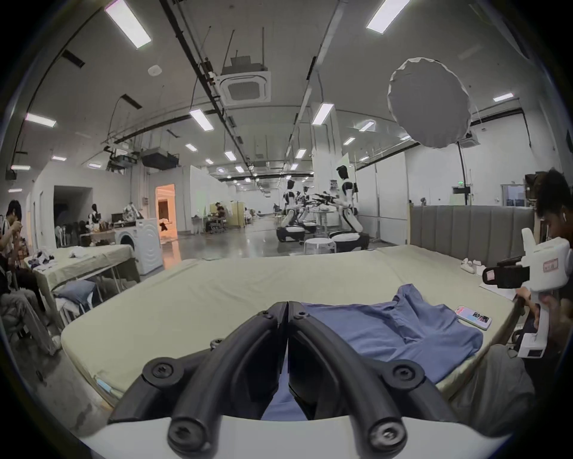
the spot at (317, 116) compared to the spot at (414, 278), nearer: spot at (414, 278)
lens-to-spot at (278, 113) distance (feet): 20.8
camera-to-spot at (265, 289) distance (feet): 2.3
which farther the spot at (354, 297) vs the spot at (379, 241): spot at (379, 241)
camera-to-spot at (320, 183) distance (feet): 21.0
true distance the spot at (320, 183) to the spot at (278, 113) (feet): 12.1
